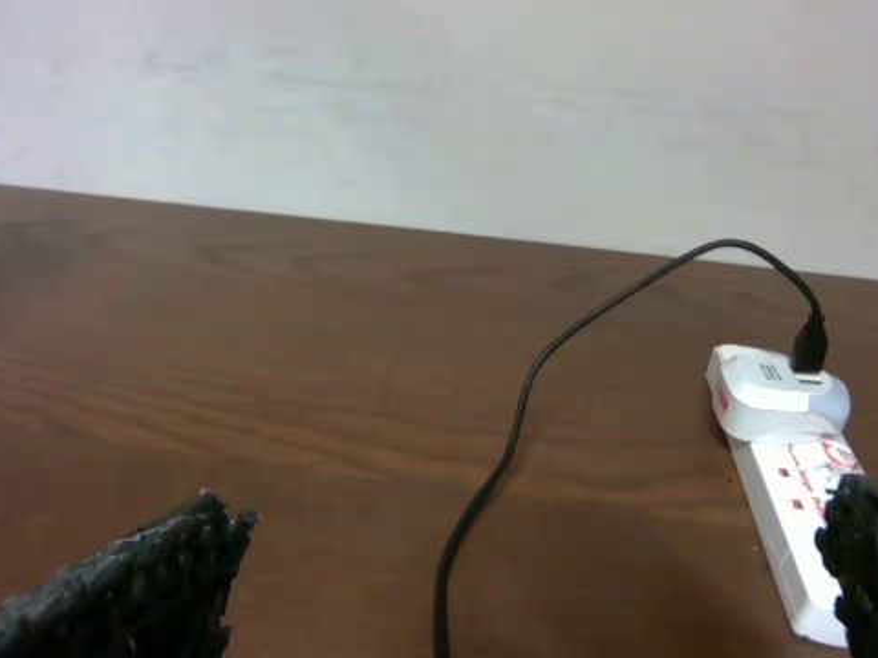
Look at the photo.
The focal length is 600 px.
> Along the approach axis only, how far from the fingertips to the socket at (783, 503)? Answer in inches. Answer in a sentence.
Looking down the gripper's axis, the fingertips are behind the socket at (783, 503) by 6.3 inches.
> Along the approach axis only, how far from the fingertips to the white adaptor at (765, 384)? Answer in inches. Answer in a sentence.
Looking down the gripper's axis, the fingertips are behind the white adaptor at (765, 384) by 8.5 inches.
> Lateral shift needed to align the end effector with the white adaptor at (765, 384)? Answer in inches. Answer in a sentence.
The left/right displacement of the white adaptor at (765, 384) relative to the tool tip is 5.5 inches right.
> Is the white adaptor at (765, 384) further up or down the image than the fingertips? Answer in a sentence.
In the image, the white adaptor at (765, 384) appears further up.
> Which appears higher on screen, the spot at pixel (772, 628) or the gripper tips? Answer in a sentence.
In the picture, the gripper tips appear higher than the spot at pixel (772, 628).
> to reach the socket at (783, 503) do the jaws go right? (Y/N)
Y.
